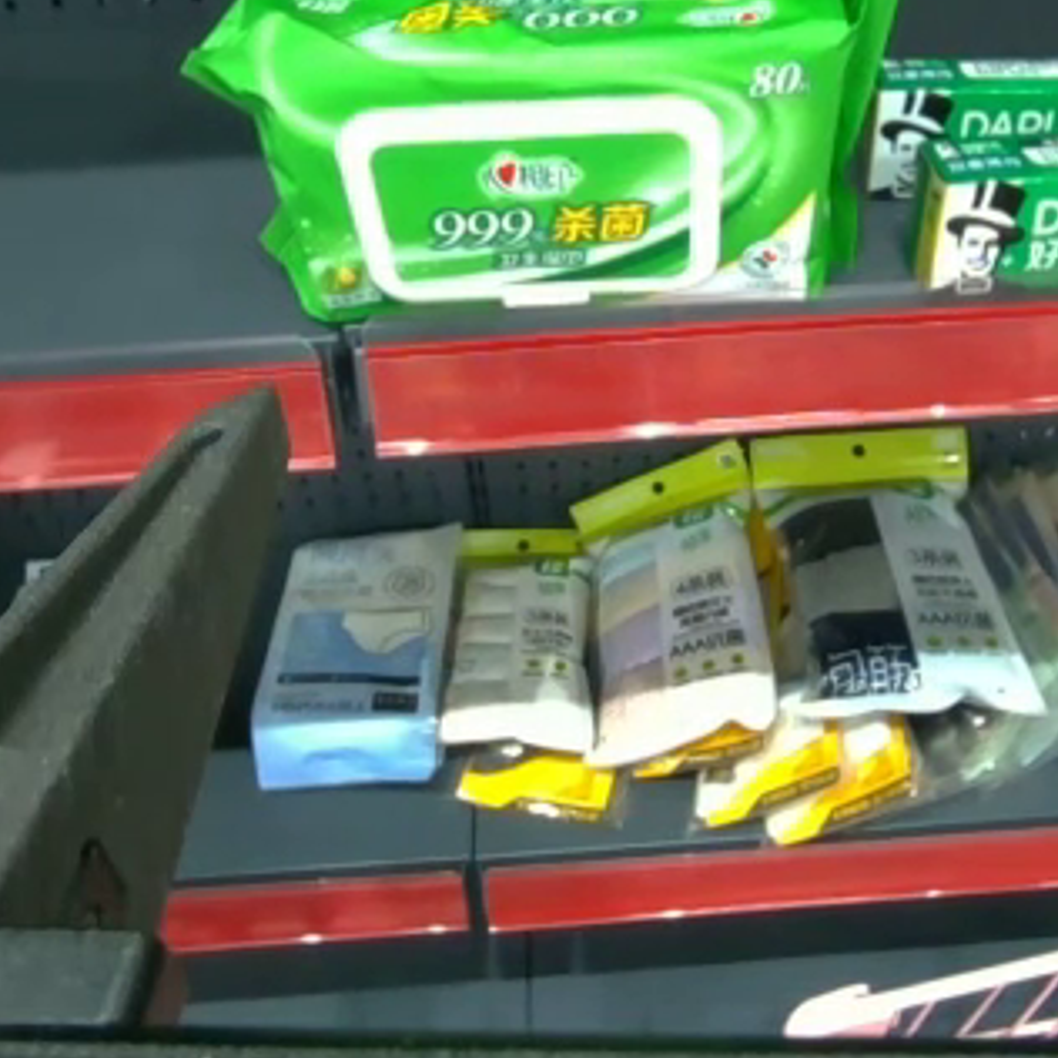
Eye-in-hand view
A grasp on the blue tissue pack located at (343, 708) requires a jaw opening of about 12 centimeters.
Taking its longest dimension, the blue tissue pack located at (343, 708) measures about 18 centimeters.
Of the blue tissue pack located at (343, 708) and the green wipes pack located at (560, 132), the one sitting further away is the blue tissue pack.
